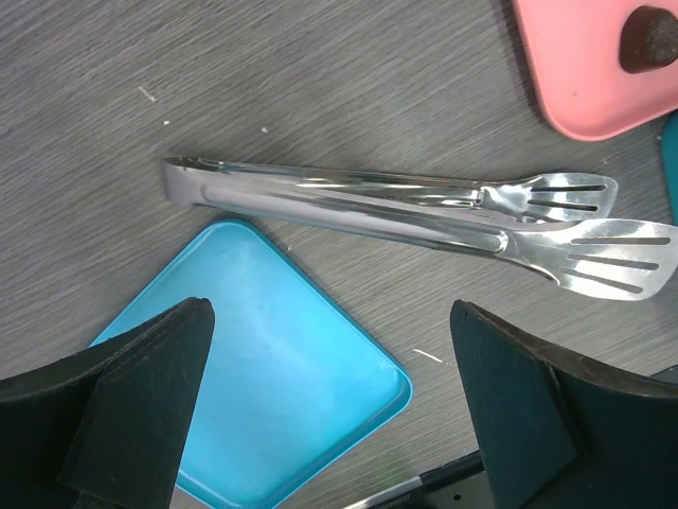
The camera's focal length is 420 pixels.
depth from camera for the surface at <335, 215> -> 245mm.
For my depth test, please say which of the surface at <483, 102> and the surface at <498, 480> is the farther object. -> The surface at <483, 102>.
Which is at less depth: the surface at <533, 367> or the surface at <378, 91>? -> The surface at <533, 367>.
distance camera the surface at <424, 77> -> 235mm.
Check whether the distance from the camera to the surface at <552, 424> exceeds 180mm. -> No.
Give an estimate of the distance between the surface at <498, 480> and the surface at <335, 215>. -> 166mm.
